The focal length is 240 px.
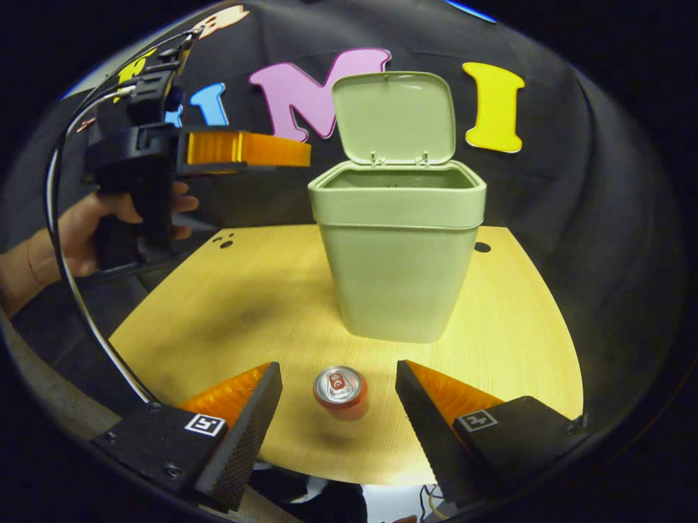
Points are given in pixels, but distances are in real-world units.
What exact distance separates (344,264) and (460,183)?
20.6 centimetres

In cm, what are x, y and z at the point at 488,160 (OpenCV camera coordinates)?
(34.2, -28.1, 44.4)

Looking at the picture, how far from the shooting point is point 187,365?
325 millimetres

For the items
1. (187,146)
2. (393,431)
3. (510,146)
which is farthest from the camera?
(510,146)

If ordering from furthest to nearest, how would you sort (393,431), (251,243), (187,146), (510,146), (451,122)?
(251,243)
(510,146)
(451,122)
(393,431)
(187,146)

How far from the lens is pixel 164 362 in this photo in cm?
32.6

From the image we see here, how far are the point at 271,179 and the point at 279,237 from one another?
212 mm

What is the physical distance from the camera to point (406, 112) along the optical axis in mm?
284

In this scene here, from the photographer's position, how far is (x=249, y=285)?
0.528 m

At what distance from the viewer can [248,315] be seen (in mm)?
439

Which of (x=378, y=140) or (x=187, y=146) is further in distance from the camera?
(x=378, y=140)

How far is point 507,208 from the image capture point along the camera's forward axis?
0.536 meters

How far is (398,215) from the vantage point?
0.211 meters

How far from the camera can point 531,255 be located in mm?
602

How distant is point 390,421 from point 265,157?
0.346m

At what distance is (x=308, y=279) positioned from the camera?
521mm

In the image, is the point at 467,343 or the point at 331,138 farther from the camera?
the point at 331,138

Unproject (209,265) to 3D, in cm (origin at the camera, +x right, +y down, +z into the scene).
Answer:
(-43.4, 1.1, 63.7)

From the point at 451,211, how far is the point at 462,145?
0.396 metres

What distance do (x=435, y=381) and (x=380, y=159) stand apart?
35.8 cm

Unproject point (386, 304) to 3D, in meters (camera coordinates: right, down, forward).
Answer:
(0.050, 0.064, 0.301)

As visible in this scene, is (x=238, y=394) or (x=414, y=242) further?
(x=414, y=242)

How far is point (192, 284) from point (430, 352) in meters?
0.628
